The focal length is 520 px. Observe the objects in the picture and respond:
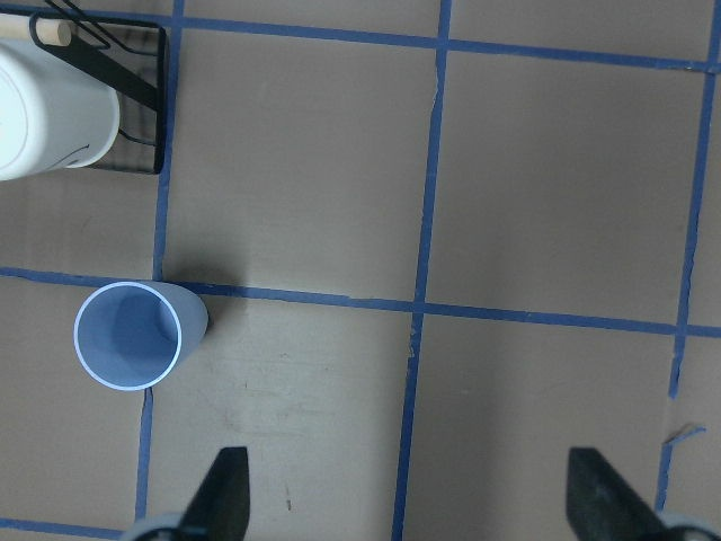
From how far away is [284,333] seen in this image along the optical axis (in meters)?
0.479

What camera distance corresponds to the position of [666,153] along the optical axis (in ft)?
1.531

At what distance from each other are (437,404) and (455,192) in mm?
195

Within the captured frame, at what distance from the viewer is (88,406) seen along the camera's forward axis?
485 millimetres

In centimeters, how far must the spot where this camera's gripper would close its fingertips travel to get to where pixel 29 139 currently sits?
30.4

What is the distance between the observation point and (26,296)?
481 millimetres

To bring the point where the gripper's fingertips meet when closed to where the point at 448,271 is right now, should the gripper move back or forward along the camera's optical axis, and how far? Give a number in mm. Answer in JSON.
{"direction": "forward", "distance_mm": 314}

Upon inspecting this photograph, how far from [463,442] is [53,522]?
394 millimetres

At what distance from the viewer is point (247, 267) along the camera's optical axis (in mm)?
477

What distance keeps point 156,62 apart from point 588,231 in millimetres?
414

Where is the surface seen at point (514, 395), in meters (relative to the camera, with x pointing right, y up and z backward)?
(0.137, -0.115, -0.479)

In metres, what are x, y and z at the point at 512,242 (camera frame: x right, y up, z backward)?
(0.133, 0.024, -0.472)

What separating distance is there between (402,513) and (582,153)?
36.9 centimetres

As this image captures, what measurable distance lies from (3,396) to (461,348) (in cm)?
42.9

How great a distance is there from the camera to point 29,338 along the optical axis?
483 mm

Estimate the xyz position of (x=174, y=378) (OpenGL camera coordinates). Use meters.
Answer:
(-0.177, -0.101, -0.483)

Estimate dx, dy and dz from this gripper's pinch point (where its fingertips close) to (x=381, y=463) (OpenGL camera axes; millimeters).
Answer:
(3, -122, -323)

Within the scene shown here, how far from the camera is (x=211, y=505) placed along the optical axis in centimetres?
11.5

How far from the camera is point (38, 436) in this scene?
1.597 feet

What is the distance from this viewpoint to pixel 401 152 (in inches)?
18.49

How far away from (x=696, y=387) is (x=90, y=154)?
0.551 m

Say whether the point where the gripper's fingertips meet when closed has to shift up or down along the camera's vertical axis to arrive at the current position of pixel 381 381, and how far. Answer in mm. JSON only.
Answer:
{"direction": "down", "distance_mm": 45}
